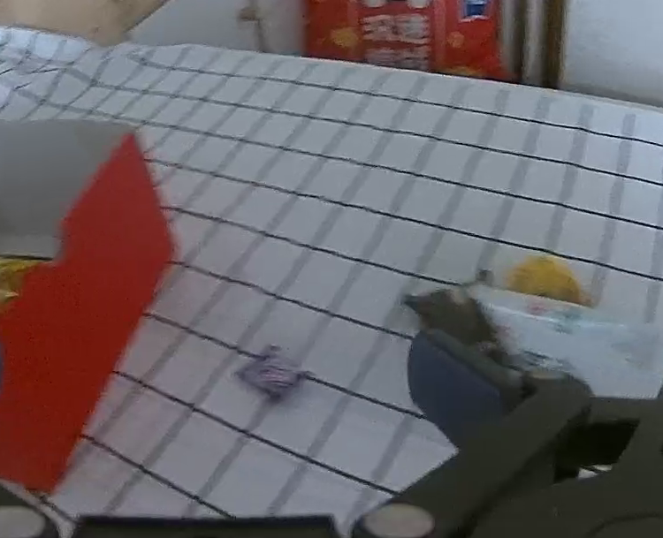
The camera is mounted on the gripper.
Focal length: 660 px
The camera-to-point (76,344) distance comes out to 14 inches.
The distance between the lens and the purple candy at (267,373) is 15 inches.
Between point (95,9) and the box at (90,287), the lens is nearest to the box at (90,287).
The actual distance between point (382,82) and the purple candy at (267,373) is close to 13 inches.
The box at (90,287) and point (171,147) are 9 inches apart.
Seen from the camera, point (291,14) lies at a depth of 42 inches.
